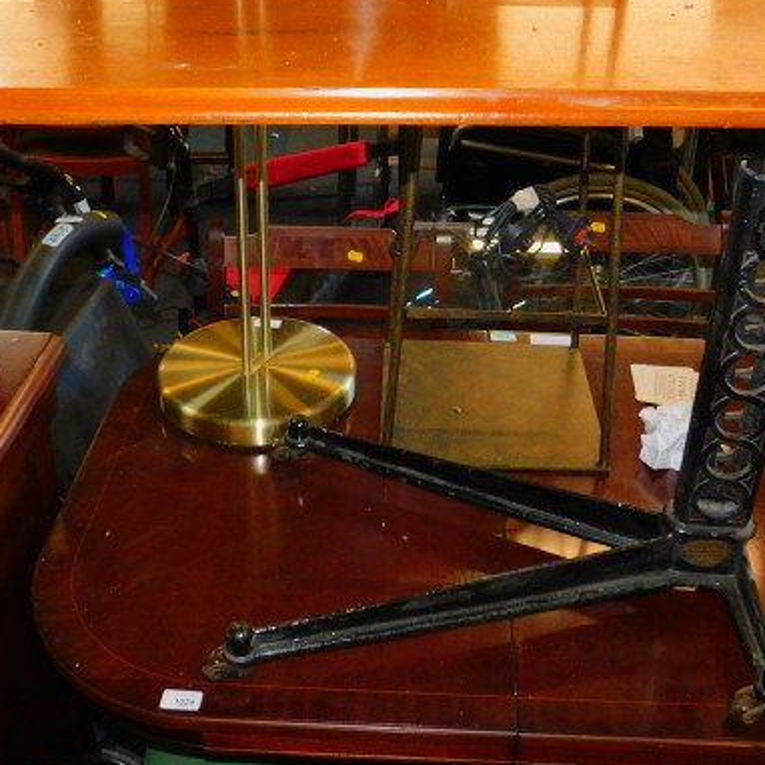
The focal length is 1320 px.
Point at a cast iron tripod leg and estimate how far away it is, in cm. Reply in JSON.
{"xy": [527, 599], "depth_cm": 93.3}
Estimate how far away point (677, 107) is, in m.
0.712
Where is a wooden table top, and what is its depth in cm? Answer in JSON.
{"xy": [435, 51], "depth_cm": 77.3}
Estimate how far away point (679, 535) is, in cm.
94.1
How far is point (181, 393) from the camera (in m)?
1.170
